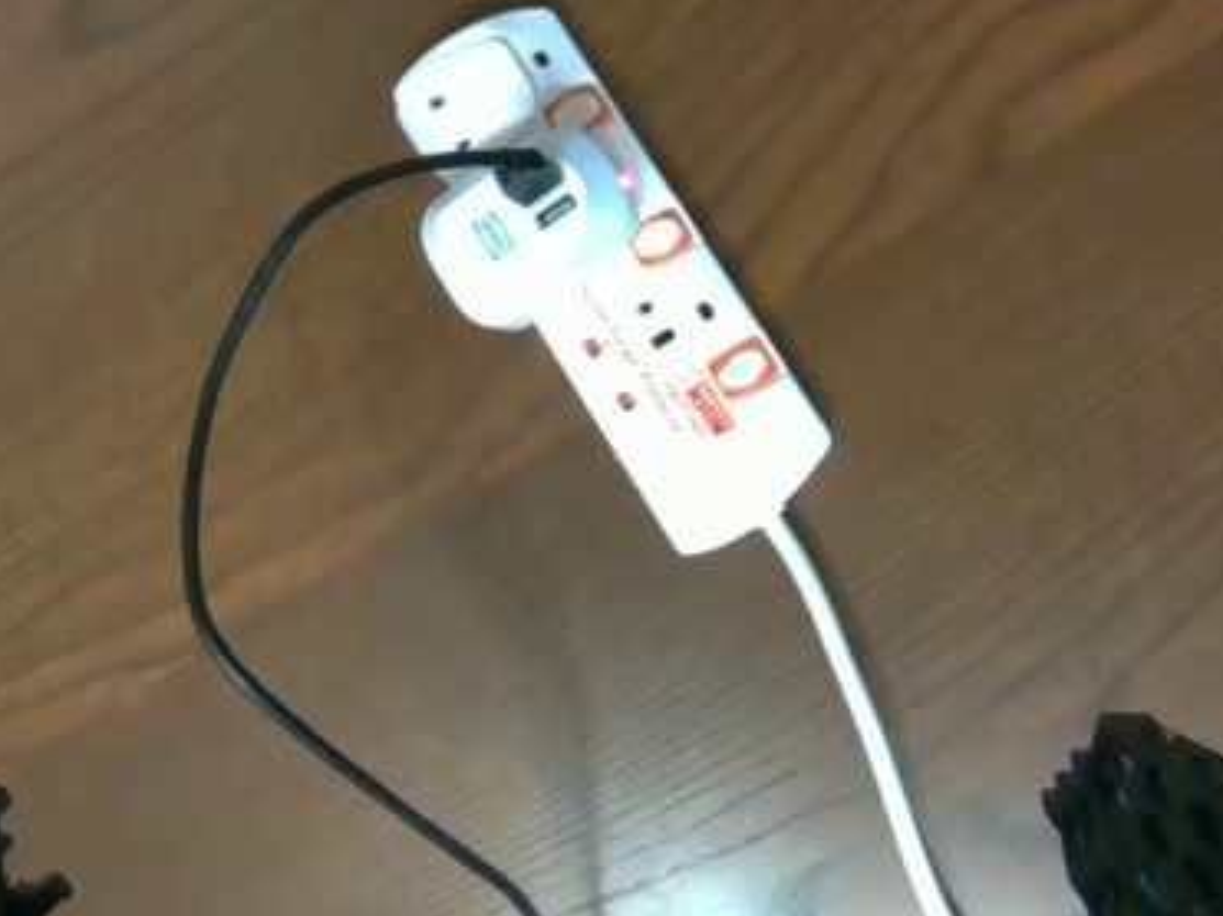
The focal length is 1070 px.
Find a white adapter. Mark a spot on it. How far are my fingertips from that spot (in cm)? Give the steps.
Where the fingertips would meet: at (495, 845), depth ≈ 9.5 cm
White adapter: at (578, 258), depth ≈ 35.6 cm
Ahead = object depth - fingertip depth = 35.6 - 9.5 = 26.1 cm
Right of the fingertips ≈ 2.7 cm
Down from the fingertips ≈ -9.9 cm
Total distance = √(ahead² + right² + down²) = √(26.1² + 2.7² + (-9.9)²) = 28.0 cm
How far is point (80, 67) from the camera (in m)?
0.459
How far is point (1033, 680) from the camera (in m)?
0.367
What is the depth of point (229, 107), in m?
0.441
